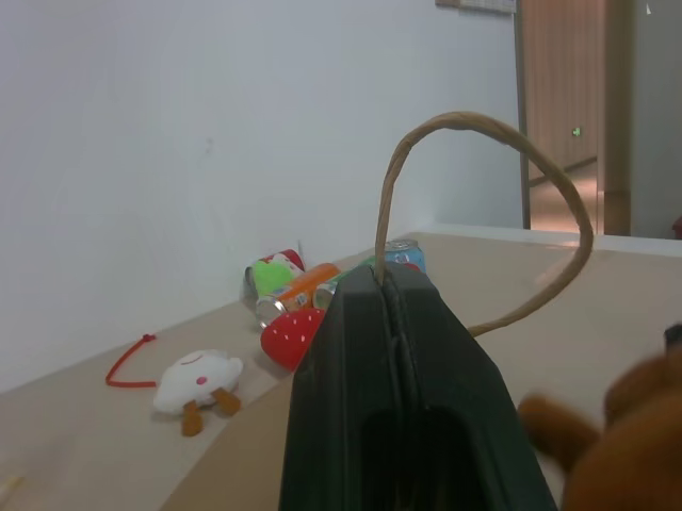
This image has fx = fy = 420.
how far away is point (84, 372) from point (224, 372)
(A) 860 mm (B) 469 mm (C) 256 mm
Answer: C
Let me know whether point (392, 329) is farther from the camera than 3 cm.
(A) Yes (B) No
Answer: A
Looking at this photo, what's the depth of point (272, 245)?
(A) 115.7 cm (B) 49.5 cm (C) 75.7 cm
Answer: C
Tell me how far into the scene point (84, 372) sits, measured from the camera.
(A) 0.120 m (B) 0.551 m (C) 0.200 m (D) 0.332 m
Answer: B
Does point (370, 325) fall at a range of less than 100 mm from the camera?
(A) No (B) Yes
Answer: B
